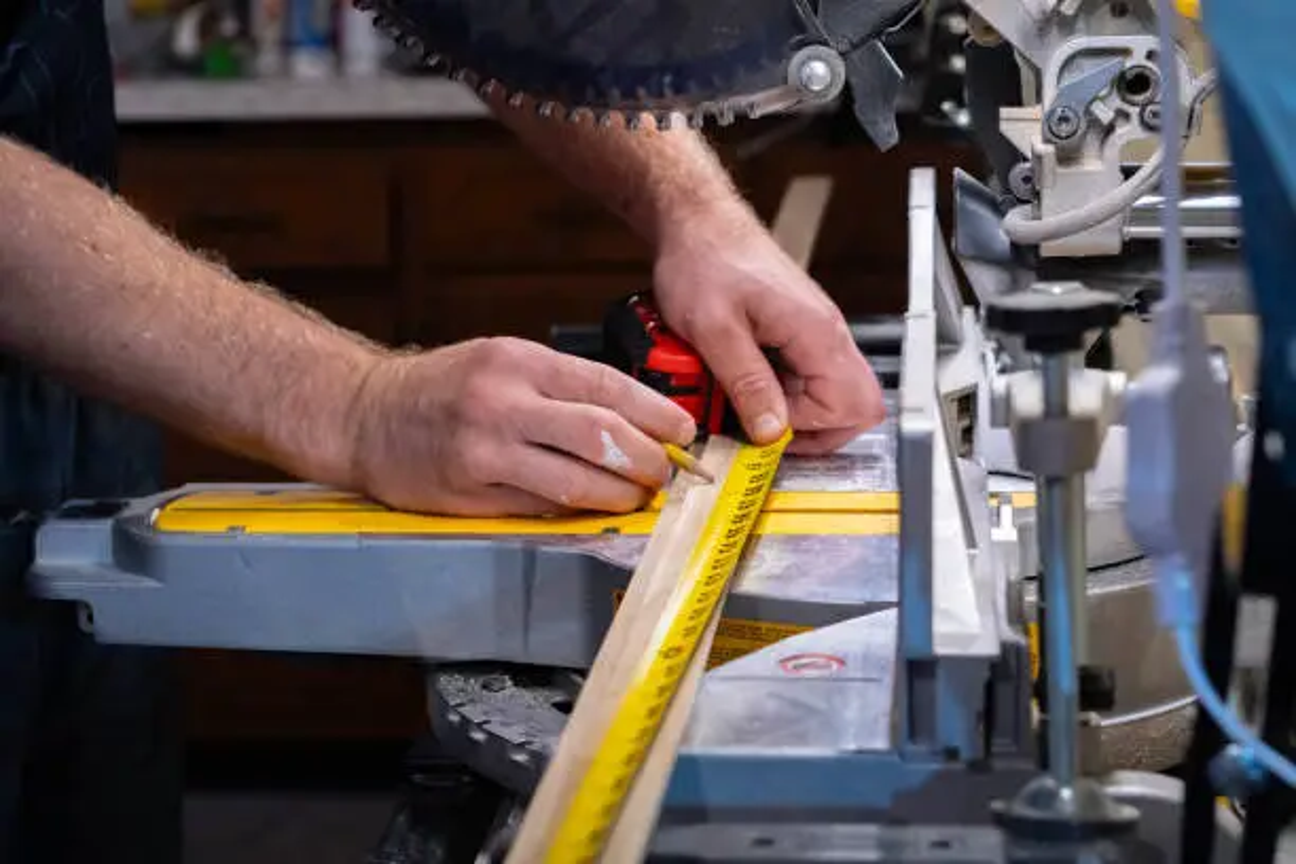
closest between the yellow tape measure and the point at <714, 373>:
The yellow tape measure
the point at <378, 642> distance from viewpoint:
166 centimeters
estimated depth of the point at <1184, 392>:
119 centimeters
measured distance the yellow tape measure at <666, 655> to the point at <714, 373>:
42 centimeters
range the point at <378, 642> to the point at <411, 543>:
6 centimeters
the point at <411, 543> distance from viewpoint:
166 centimeters
